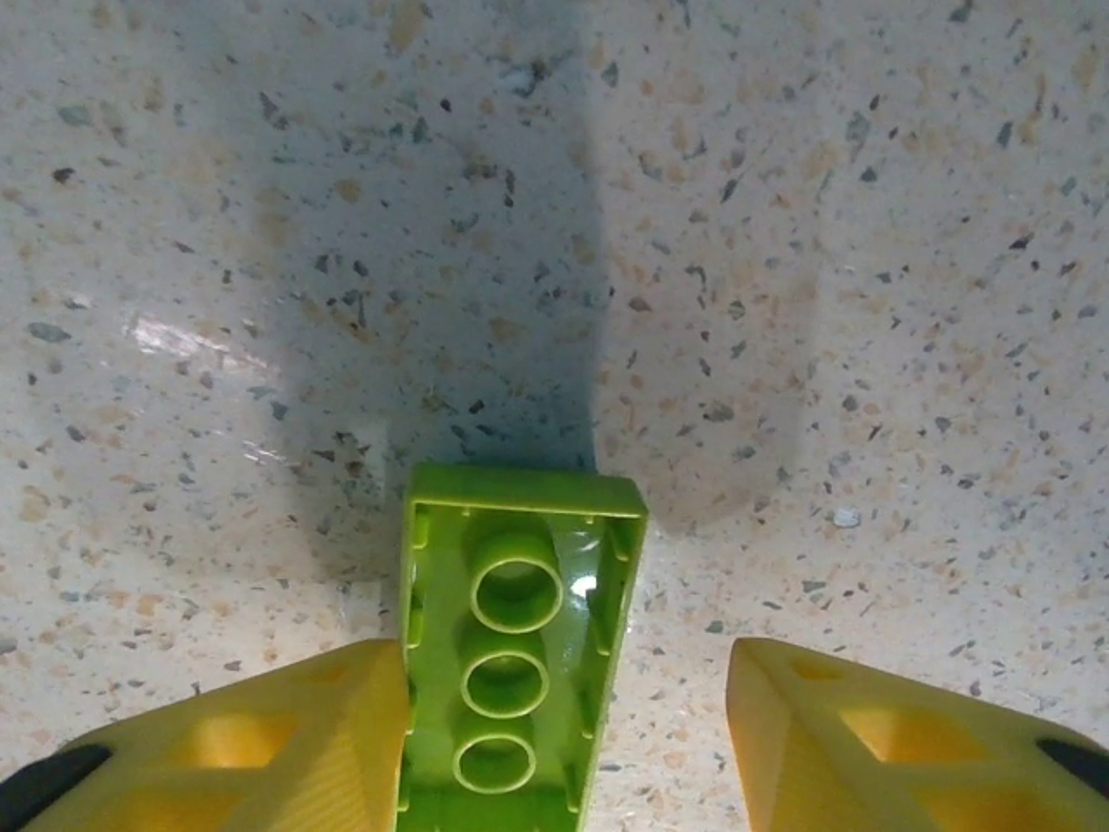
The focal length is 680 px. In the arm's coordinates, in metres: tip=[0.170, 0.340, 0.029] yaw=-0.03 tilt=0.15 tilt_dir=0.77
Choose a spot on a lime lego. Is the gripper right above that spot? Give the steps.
Lime lego: pixel (512, 695)
Where the gripper would land: (561, 638)
Offset right in the image ≈ -0.008 m
Offset up in the image ≈ -0.009 m
Image right, in the arm's axes = (cos(yaw), sin(yaw)) = (cos(-0.03), sin(-0.03)) = (1.000, -0.030)
Image up, in the arm's axes = (-sin(yaw), cos(yaw)) = (0.030, 1.000)
Move = offset right × image right + offset up × image up = -0.008 × (1.000, -0.030) + (-0.009) × (0.030, 1.000) = (-0.008, -0.009) m
Goal = tip + move = (0.170, 0.340) + (-0.008, -0.009) = (0.162, 0.331) m
Distance to move = √((-0.008)² + (-0.009)²) = 0.012 m
Lined up (within 0.02 m)? 0.012 < 0.02, so yes
